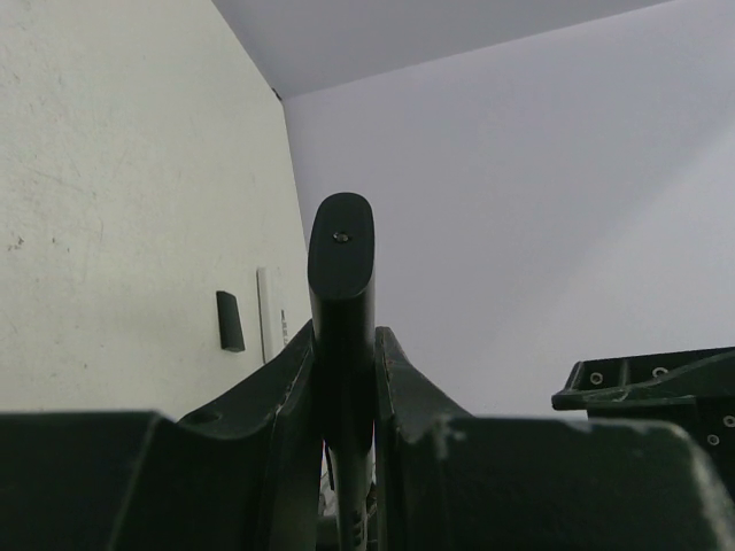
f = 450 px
**Question:** Tell me how far into the scene point (x=191, y=352) sits, measured from the camera. In inches, please. Round it. Leave out the unit.
**Answer:** 16

**Question:** From this vantage point, how far off is point (x=338, y=412)? In inches, please. Round it. Leave out the unit.
**Answer:** 4

**Question:** From the camera, how far is point (x=503, y=20)? In inches, please. Round it. Leave out the unit.
**Answer:** 33

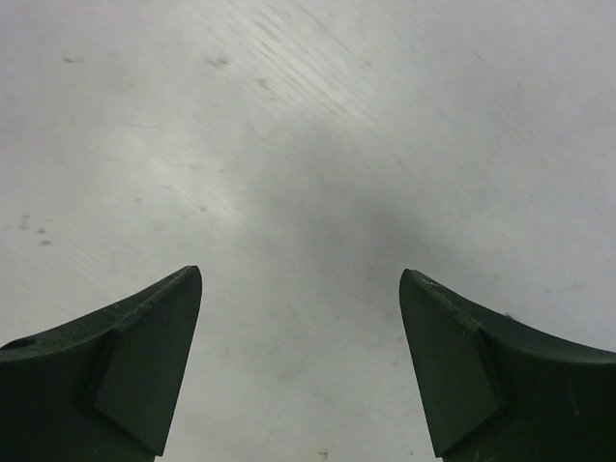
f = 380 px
**Question:** Tell me how far into the scene point (x=65, y=160) sits, measured from the camera. In inches, please. Round it. Leave out the unit.
**Answer:** 9

**Question:** From this vantage point, how far off is point (x=333, y=359)? In inches, please. Round it. Leave out the unit.
**Answer:** 10

**Question:** From the camera, how far is point (x=317, y=158)? In inches, please. Round it. Leave out the unit.
**Answer:** 9

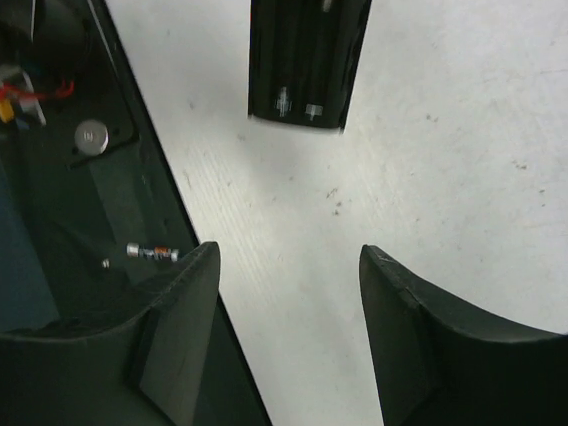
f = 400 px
**Question:** Tell me how far into the scene point (x=355, y=308) sits, measured from the camera. In inches, please. Round it. Leave out the unit.
**Answer:** 13

**Question:** From this vantage point, how far off is point (x=144, y=81)? In inches, please. Round it. Leave out the unit.
**Answer:** 13

**Question:** From the camera, how far is point (x=251, y=169)? In inches, please. Round it. Leave out the unit.
**Answer:** 13

